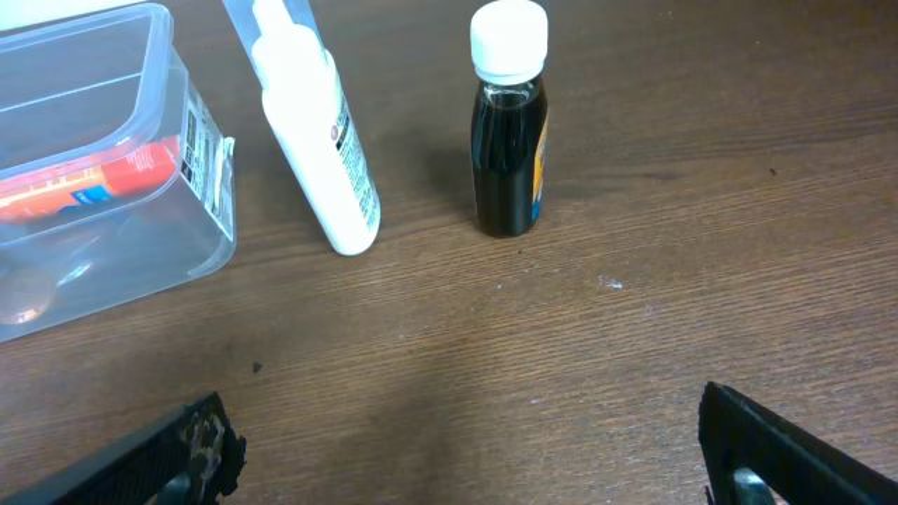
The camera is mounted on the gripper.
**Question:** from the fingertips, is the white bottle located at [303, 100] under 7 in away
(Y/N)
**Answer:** Y

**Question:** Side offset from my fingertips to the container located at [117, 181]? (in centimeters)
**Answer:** Looks like 14 cm to the left.

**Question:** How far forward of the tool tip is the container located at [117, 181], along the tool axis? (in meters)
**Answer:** Still 0.11 m.

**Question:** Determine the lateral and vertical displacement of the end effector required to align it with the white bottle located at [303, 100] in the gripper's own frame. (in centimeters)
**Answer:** You'd move 6 cm to the left and 5 cm up.

